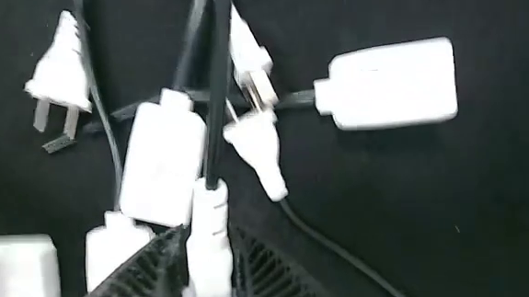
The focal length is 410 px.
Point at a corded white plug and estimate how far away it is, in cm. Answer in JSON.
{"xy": [58, 83], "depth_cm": 19.1}
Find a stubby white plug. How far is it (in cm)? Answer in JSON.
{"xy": [115, 241], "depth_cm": 19.0}
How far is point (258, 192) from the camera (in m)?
0.205
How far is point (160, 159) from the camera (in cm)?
18.5
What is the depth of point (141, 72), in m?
0.202
